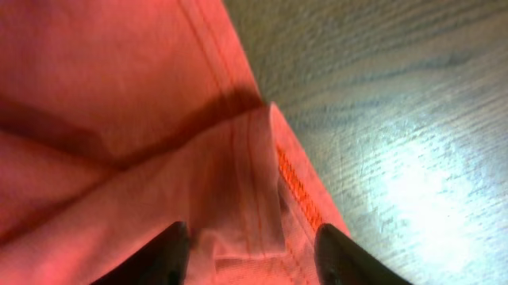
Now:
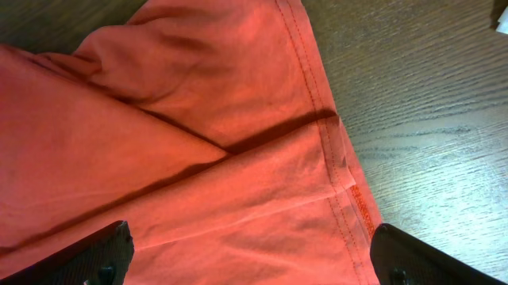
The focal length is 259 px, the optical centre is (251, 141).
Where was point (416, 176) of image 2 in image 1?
[394, 148]
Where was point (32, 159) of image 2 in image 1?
out of view
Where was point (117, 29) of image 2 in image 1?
out of view
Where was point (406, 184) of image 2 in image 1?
[380, 163]
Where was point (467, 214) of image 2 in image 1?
[476, 201]
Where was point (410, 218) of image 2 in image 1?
[393, 220]
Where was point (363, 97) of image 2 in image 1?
[288, 16]
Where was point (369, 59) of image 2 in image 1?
out of view
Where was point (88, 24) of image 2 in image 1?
out of view
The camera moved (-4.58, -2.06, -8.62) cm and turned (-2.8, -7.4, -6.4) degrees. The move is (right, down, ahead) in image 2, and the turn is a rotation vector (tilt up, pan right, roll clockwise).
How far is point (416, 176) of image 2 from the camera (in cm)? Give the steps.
Same point in image 1: (394, 148)
Lens distortion: small
Without the rotation = (394, 148) rotated by (2.8, 7.4, 6.4) degrees = (440, 155)
Disparity in x = 440 − 416 = 24 px
Pixels from centre = 440 − 251 = 189 px
Depth = (focal length × move right − pixels from centre × move ahead) ÷ disparity = (259 × (-4.58) − 189 × (-8.62)) ÷ 24 = (-1186.22 − (-1629.18)) ÷ 24 = 442.96 ÷ 24 = 18.5 cm
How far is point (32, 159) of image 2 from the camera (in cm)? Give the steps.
Same point in image 1: out of view, so can't triangulate
Depth ≈ 23.7 cm
